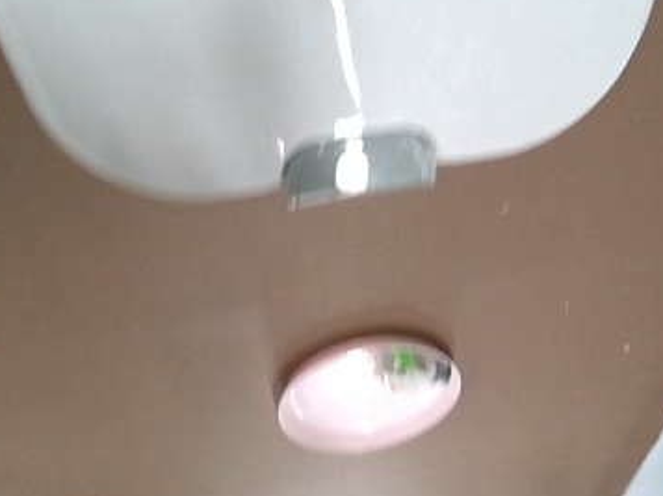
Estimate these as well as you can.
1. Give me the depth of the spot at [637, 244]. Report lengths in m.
0.611 meters
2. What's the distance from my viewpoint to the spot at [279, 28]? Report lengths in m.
0.248 meters
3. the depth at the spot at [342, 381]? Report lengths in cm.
67.0 centimeters
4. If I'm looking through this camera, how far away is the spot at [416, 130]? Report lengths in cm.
28.9 centimeters
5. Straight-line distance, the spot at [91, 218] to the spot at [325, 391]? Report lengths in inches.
11.2 inches
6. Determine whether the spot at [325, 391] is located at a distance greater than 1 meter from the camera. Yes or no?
no
